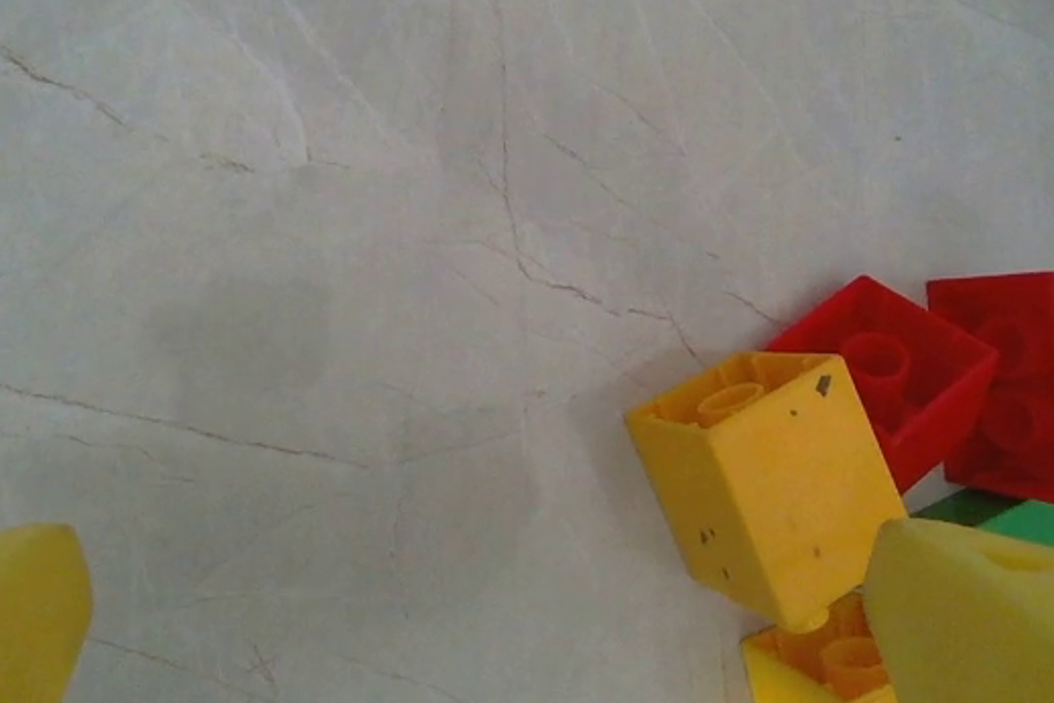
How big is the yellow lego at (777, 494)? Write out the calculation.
Real size ≈ 5.0 cm
Edges: (723, 363), (828, 614)
Size in the image = √((828 − 723)² + (614 − 363)²) = 272 px
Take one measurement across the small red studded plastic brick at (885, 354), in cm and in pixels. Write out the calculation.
Real size ≈ 3.9 cm
Edges: (832, 297), (963, 439)
Size in the image = √((963 − 832)² + (439 − 297)²) = 193 px
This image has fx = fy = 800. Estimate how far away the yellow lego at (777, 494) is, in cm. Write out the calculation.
Distance = focal length × real size / size in the image = 800 × 5.0 / 272 = 14.7 cm
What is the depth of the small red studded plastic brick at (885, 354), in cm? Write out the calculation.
Distance = focal length × real size / size in the image = 800 × 3.9 / 193 = 16.2 cm
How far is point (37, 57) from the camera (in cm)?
14.1
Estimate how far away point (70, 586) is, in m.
0.09
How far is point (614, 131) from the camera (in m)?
0.17
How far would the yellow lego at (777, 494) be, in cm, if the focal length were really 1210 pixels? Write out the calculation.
Distance = focal length × real size / size in the image = 1210 × 5.0 / 272 = 22.2 cm
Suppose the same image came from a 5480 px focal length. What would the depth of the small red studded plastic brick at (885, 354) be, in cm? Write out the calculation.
Distance = focal length × real size / size in the image = 5480 × 3.9 / 193 = 110.7 cm
